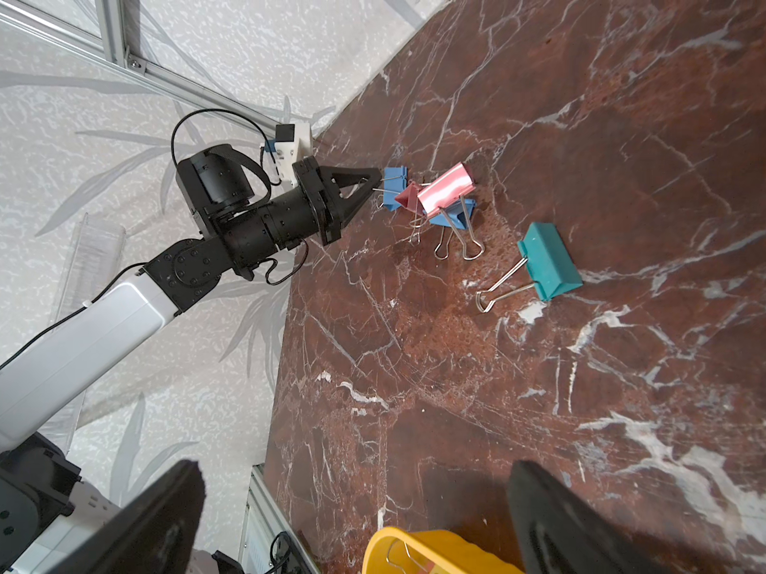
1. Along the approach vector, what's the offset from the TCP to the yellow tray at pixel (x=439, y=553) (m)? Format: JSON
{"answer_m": 0.058}
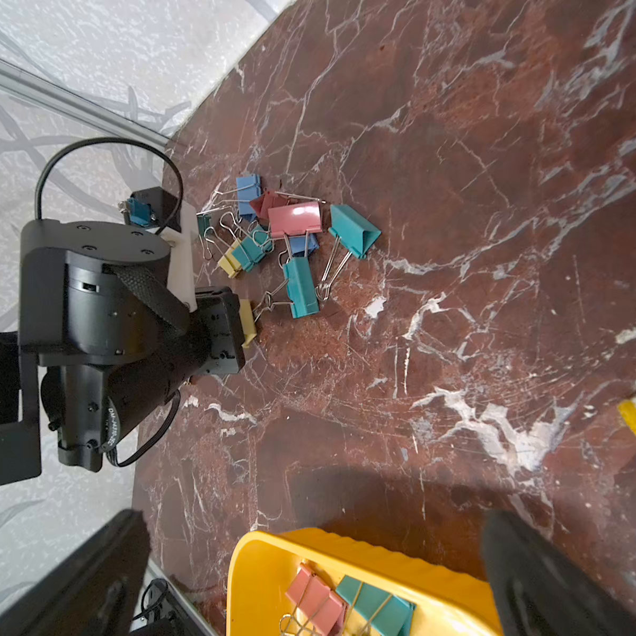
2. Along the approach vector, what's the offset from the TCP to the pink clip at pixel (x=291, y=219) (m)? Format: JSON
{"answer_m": 0.284}
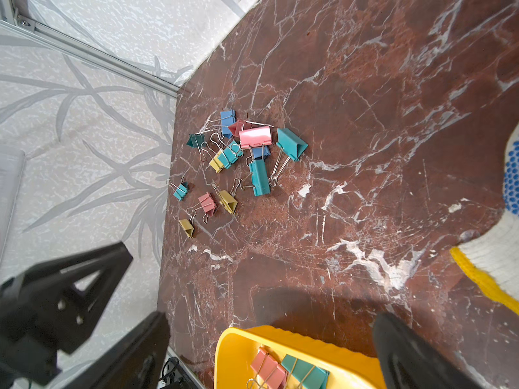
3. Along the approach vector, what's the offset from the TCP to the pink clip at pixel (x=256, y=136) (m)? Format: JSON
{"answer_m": 0.283}
